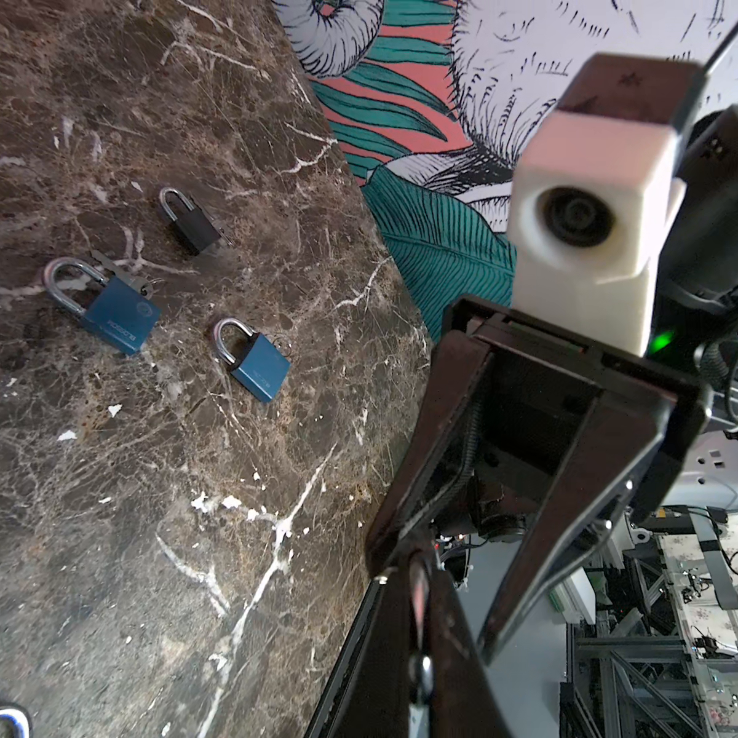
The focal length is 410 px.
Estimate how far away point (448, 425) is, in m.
0.136
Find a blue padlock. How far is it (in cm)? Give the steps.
Pixel: (119, 316)
Edges: (82, 324), (111, 278)
Span in pixels = sqrt((111 - 82)^2 + (324 - 278)^2) = 54 px
Physical span ≈ 3.3 cm
Depth = focal length * physical span / span in pixels = 410 * 3.3 / 54 = 25.1 cm
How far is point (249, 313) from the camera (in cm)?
37.5
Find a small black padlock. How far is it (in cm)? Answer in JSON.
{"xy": [197, 234], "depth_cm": 33.7}
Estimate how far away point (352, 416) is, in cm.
45.8
